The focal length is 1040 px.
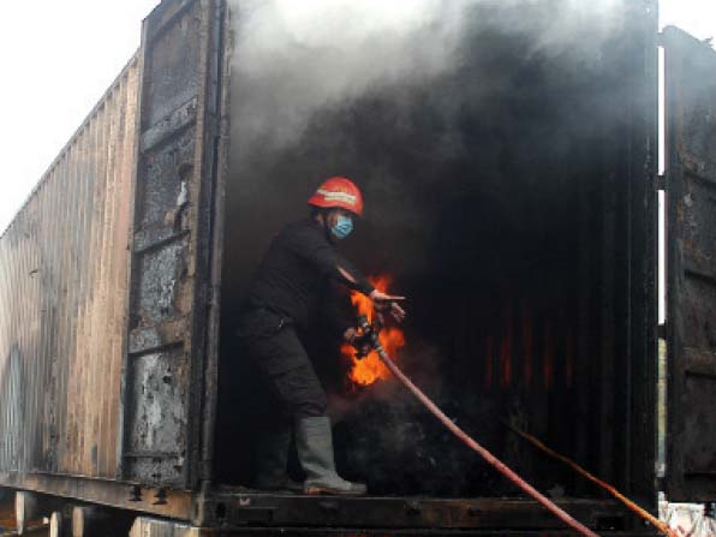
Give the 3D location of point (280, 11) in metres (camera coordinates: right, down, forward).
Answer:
(-0.43, -1.43, 5.78)

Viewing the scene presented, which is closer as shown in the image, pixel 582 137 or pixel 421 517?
pixel 421 517

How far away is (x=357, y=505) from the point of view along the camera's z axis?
182 inches

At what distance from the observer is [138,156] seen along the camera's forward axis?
539 cm

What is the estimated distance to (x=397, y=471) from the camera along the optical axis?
22.1ft

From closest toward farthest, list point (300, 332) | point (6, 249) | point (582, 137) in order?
point (582, 137) < point (300, 332) < point (6, 249)

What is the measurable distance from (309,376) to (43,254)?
4046 millimetres

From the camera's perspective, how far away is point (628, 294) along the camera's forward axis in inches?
213

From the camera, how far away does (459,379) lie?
7.18 metres

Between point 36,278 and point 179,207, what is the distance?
179 inches

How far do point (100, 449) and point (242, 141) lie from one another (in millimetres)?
2359

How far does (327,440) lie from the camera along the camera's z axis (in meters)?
5.24

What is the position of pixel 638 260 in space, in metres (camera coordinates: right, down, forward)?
(1.47, -0.04, 5.39)

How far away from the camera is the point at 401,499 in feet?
15.5

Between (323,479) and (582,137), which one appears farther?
(582,137)

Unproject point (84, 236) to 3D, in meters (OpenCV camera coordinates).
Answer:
(-1.87, -0.22, 7.14)

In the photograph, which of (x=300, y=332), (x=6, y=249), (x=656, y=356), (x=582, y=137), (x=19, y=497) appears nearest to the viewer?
(x=656, y=356)

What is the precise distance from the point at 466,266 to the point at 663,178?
7.52 ft

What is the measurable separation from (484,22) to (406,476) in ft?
9.46

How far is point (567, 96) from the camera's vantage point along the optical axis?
625 cm

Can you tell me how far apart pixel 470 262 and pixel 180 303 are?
3129 mm

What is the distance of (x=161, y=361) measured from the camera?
486cm

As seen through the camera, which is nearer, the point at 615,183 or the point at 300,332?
the point at 615,183
